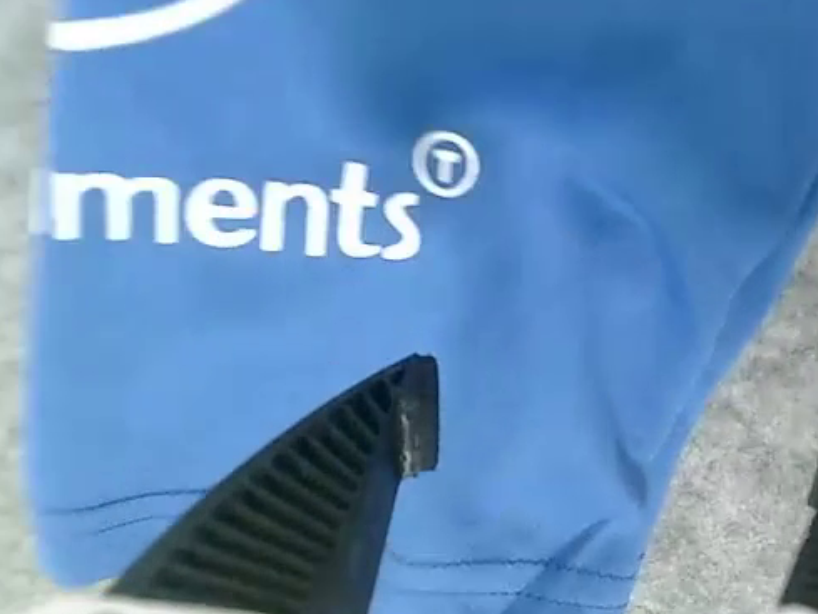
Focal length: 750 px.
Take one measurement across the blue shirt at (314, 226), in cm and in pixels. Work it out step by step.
Actual size ~ 15.7 cm
Edge pixels: (43, 200), (788, 273)
Apparent size = sqrt((788 - 43)**2 + (273 - 200)**2) = 749 px
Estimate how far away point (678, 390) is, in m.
0.170
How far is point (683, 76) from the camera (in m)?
0.138
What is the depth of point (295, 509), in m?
0.093
